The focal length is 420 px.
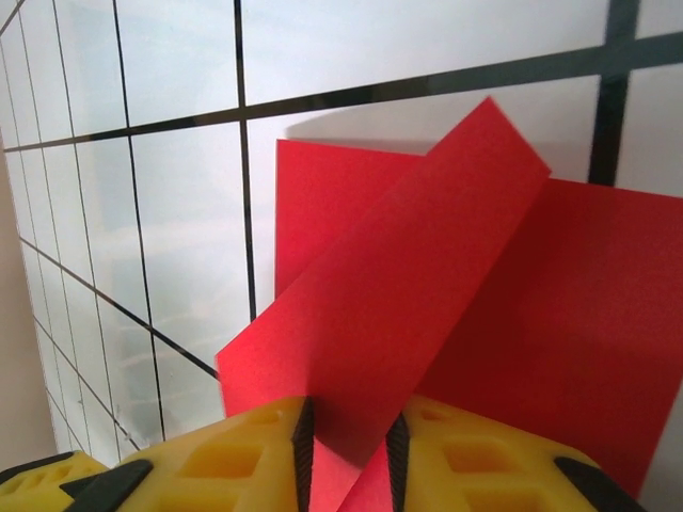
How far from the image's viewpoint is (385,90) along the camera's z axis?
0.090 metres

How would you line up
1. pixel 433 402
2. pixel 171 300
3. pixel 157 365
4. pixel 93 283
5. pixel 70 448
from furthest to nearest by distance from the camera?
pixel 70 448 → pixel 93 283 → pixel 157 365 → pixel 171 300 → pixel 433 402

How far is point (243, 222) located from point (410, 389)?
8.3cm

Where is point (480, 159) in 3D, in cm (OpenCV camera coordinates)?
(2.4, -1.7, 7.3)

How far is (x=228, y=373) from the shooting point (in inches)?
4.52

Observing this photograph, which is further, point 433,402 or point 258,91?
point 258,91

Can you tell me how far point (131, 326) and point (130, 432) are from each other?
9.3 cm

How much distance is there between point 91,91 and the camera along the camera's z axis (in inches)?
8.97

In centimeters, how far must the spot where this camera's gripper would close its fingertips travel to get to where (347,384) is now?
1.0

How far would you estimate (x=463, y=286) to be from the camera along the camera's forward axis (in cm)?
7.4

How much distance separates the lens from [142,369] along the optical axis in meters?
0.244

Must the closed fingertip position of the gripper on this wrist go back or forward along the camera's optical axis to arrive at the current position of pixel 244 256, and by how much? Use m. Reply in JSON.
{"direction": "forward", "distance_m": 0.049}

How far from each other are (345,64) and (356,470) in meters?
0.091

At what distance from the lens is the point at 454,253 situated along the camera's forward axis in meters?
0.075

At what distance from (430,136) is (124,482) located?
78mm

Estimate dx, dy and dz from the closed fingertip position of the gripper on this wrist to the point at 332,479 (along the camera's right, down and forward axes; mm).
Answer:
(-4, 16, 3)

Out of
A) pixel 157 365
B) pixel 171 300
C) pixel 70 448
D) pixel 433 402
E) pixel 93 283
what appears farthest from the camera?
pixel 70 448

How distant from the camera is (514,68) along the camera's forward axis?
0.232ft

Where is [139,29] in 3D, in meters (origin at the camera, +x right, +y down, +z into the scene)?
(-0.083, -0.096, 0.172)

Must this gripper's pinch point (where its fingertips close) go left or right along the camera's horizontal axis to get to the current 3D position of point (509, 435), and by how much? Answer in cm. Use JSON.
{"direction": "right", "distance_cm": 2.6}

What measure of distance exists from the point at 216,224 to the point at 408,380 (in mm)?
100

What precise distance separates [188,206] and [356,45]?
10.0 cm

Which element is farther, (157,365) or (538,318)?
(157,365)

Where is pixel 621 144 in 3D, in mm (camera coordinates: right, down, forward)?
(42, -17, 62)

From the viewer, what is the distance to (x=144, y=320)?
0.226m

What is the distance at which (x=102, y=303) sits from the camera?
0.923ft

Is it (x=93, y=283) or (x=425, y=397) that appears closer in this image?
(x=425, y=397)
